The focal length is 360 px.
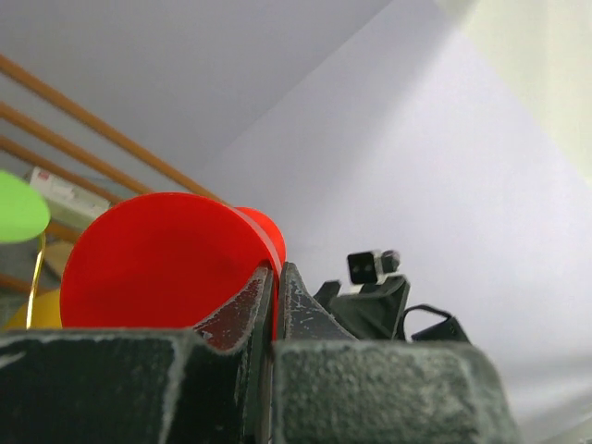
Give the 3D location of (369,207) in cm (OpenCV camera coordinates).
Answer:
(18.2, -4.1, 88.5)

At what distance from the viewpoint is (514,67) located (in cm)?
79.2

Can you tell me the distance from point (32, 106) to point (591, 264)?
1101 millimetres

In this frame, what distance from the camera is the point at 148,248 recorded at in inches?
5.77

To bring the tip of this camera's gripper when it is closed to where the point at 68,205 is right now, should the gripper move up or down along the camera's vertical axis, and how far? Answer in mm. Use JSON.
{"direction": "up", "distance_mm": 45}

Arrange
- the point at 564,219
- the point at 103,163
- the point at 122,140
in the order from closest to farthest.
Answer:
1. the point at 103,163
2. the point at 122,140
3. the point at 564,219

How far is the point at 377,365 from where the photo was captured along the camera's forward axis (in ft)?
0.105

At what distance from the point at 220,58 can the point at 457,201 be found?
2.005 ft

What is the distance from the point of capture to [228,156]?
1.041m

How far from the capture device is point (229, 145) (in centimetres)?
104.1

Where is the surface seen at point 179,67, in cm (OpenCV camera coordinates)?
(-23.5, -31.9, 73.4)

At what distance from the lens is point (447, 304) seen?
830 mm

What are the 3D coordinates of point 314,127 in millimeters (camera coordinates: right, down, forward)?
(49, -253, 941)

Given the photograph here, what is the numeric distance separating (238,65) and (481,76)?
1.795 feet

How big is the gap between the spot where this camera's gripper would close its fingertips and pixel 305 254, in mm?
790

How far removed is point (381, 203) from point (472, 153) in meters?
0.229

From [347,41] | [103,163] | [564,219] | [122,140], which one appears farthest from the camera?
[347,41]

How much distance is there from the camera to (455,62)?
82.2 cm

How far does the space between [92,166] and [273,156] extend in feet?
1.922

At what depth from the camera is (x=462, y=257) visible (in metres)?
0.821

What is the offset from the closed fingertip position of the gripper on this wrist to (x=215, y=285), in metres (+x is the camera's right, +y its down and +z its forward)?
(-0.035, 0.007, 0.003)

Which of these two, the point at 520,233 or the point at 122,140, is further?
the point at 520,233

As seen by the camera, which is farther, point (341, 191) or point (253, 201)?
point (253, 201)

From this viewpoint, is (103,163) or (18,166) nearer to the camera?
(103,163)

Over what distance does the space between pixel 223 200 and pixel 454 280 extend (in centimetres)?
64.0

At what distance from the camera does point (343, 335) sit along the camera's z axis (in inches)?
3.02

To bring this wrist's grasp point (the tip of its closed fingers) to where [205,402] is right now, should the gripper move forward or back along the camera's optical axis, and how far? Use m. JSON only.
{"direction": "back", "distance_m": 0.102}
